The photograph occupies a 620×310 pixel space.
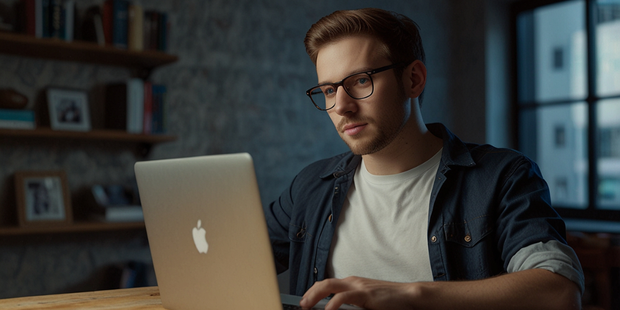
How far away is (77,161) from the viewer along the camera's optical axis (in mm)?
2576

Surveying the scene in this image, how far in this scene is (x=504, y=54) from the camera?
3.93 meters

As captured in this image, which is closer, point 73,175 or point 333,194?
point 333,194

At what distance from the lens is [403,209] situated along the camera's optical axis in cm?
134

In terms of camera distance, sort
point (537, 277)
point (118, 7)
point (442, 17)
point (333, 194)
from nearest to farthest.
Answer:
point (537, 277), point (333, 194), point (118, 7), point (442, 17)

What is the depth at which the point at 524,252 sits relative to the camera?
3.47ft

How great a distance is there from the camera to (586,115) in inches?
138

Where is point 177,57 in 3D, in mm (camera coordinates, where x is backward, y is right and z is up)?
(-2549, -672, 490)

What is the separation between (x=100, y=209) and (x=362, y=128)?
1645 millimetres

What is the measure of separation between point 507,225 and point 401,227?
0.27 metres

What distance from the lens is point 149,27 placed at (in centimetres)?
258

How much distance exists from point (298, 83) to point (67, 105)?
1.41 m

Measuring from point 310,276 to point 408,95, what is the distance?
1.88ft

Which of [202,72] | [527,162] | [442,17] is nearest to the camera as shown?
[527,162]

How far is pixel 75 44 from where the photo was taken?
2.33 metres

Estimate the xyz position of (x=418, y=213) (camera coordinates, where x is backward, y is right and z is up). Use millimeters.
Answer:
(-1310, 283, -152)

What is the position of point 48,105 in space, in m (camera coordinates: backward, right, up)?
(-2.42, -1.26, 0.24)

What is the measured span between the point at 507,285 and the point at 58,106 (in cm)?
223

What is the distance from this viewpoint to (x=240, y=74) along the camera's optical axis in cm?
309

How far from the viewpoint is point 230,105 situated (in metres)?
3.05

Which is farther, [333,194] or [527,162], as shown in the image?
[333,194]

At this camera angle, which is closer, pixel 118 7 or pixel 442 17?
pixel 118 7

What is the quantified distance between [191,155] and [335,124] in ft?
5.61
